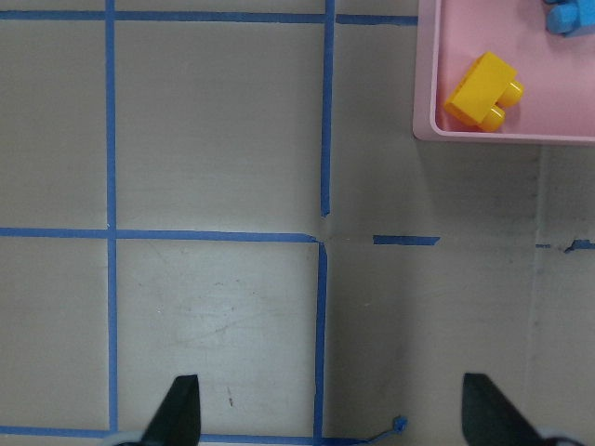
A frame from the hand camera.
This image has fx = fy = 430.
1. Gripper needs to face the yellow block at pixel (482, 90). What's the shift across and up/down (centimeters)?
17.2 cm right / 16.3 cm up
2. the depth at the yellow block at pixel (482, 90) (centimeters)?
43.6 cm
